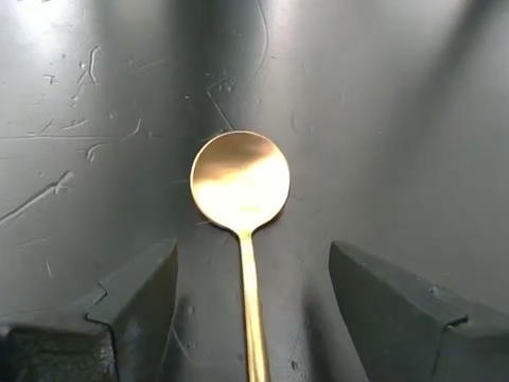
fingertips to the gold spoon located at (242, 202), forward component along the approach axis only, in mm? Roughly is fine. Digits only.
30

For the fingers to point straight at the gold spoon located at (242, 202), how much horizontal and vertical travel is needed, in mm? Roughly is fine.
3 to the left and 6 up

